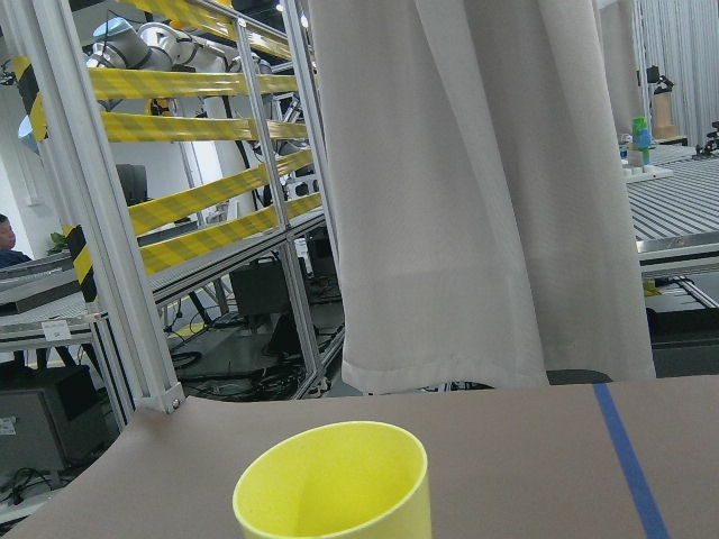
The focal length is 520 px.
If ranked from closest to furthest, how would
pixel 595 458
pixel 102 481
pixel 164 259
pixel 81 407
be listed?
pixel 595 458, pixel 102 481, pixel 164 259, pixel 81 407

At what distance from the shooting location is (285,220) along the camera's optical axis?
2.21m

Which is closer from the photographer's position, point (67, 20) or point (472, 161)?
point (67, 20)

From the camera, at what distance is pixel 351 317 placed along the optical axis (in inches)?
40.65

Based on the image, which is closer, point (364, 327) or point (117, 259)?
point (117, 259)

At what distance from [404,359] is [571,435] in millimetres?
686

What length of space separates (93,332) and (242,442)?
912 mm

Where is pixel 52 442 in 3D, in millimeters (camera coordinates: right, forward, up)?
(-956, 1616, -533)

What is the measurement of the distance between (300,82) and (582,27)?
0.52 m

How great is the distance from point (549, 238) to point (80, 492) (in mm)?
793

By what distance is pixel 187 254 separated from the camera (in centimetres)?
158.1

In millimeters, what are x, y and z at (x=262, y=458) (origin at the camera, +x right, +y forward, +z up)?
(-41, 221, -79)

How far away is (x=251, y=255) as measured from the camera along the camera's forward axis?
6.163 ft

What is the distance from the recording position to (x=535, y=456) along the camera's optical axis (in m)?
0.34

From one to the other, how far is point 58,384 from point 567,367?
151.1 centimetres

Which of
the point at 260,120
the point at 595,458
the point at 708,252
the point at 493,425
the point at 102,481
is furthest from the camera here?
the point at 260,120

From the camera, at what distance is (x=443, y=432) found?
0.39 m

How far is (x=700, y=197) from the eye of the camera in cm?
117.3

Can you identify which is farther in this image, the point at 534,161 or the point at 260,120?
the point at 260,120

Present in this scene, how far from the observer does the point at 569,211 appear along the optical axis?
89.2cm

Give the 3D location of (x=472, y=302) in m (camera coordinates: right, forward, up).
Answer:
(0.210, 0.972, -0.058)

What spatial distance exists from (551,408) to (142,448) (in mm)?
340

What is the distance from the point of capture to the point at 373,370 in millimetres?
1033
